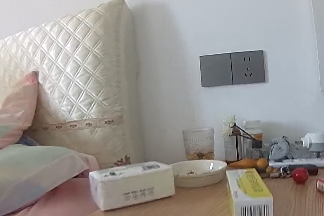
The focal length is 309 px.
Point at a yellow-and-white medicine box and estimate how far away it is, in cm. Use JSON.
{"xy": [249, 196], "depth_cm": 40.5}
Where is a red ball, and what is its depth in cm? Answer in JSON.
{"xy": [300, 176], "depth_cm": 57.0}
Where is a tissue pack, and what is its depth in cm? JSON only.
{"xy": [130, 184], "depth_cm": 51.3}
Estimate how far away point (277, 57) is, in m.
0.77
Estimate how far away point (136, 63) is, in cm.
86.5
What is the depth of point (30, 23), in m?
0.96
